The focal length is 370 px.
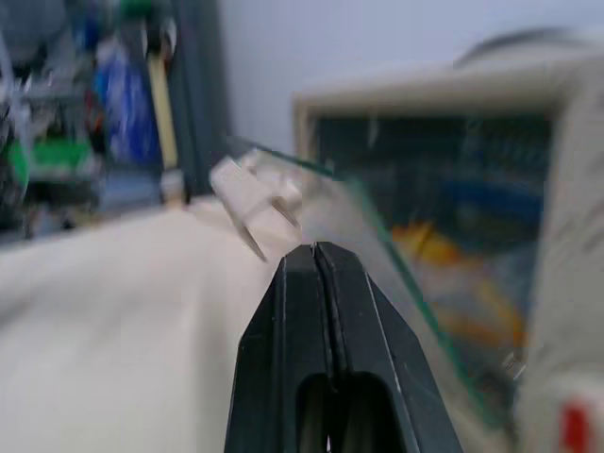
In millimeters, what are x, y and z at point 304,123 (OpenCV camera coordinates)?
(8, -95, 349)

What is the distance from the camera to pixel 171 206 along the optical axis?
1.04 metres

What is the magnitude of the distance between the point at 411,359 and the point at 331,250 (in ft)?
0.10

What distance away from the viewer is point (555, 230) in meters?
0.13

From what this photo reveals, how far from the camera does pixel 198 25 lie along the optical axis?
89.8cm

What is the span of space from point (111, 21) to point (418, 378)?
3.583 ft

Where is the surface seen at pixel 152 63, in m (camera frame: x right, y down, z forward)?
(-0.340, -0.382, 0.881)

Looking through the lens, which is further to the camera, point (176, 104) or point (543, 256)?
point (176, 104)

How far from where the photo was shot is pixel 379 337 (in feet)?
0.21

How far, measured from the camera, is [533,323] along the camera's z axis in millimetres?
142

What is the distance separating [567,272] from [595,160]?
0.128 feet

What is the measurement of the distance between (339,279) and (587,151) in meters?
0.10

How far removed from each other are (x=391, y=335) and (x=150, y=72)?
0.98 metres

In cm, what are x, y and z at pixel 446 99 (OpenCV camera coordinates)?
(7.5, -6.2, 18.4)

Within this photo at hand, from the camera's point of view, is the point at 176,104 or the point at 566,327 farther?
the point at 176,104

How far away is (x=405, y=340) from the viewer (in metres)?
0.06

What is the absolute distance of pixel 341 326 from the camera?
0.210ft

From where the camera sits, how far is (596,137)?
4.36 inches

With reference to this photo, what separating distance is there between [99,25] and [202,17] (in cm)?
27.5

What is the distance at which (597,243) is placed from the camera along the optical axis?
0.12m
